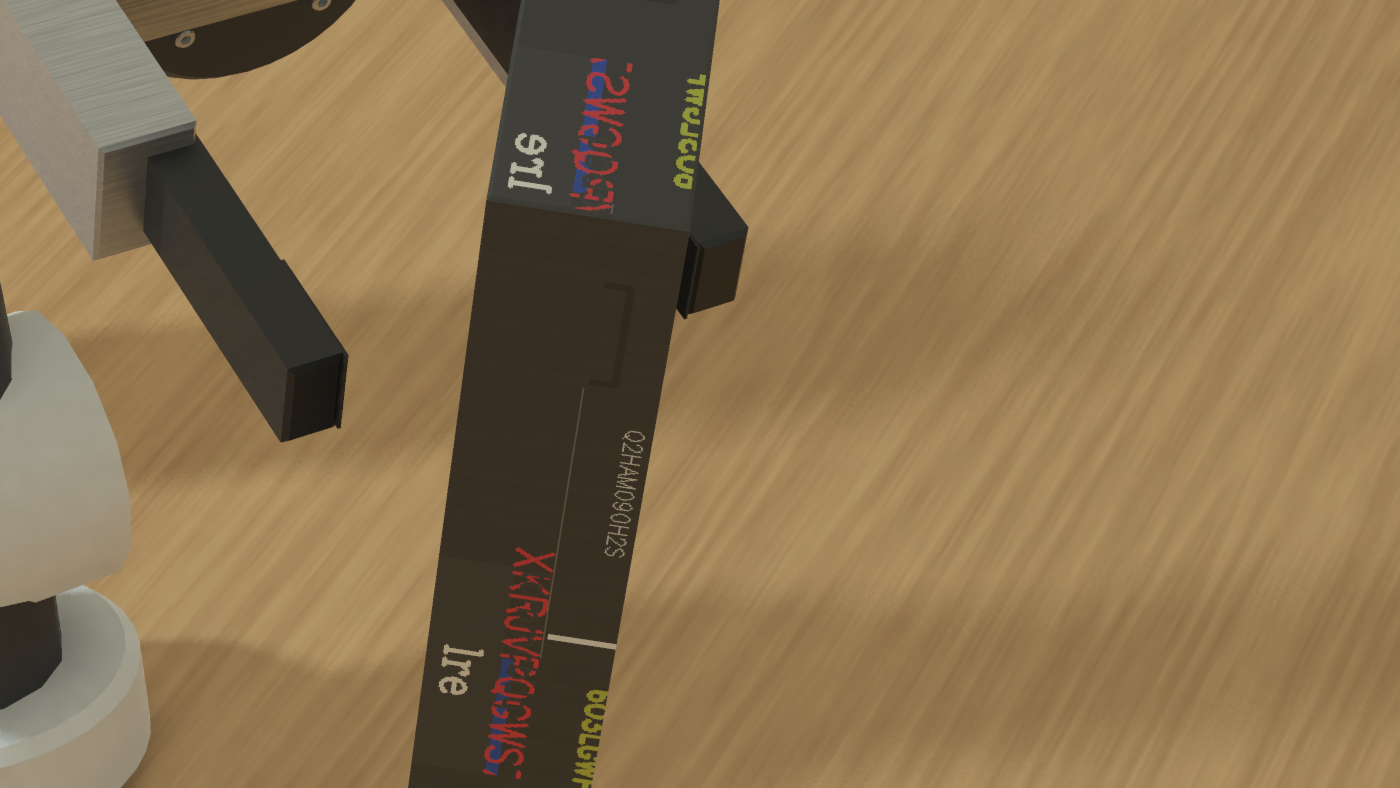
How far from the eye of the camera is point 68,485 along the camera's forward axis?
4.423 ft

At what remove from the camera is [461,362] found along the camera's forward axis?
63.06 inches

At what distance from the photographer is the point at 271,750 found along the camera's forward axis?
1.414 m

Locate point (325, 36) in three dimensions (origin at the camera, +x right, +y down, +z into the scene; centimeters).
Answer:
(-14.4, -13.7, 181.6)

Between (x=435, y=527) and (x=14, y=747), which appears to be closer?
(x=14, y=747)

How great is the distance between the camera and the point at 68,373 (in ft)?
4.443

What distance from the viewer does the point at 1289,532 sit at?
148.6 centimetres

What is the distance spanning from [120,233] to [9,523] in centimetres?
35.6

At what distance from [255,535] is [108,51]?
52.9 centimetres

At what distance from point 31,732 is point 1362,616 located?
40.4 centimetres

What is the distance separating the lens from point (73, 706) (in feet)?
4.519

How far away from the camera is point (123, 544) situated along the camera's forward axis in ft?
4.491

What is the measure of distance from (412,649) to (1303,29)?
50.1cm

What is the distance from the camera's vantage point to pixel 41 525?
4.417ft

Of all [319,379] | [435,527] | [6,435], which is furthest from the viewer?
[435,527]

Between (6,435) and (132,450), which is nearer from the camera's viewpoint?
(6,435)

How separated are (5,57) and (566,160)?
185mm

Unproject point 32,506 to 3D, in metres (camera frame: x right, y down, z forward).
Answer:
(-0.190, 0.032, 1.344)

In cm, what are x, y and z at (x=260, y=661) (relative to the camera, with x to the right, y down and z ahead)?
(-13.5, 8.2, 145.4)

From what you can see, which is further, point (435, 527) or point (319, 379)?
point (435, 527)

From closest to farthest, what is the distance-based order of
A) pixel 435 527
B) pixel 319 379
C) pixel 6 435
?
pixel 319 379 → pixel 6 435 → pixel 435 527

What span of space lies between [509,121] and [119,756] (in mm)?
545

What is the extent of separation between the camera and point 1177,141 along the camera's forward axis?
170.9 centimetres
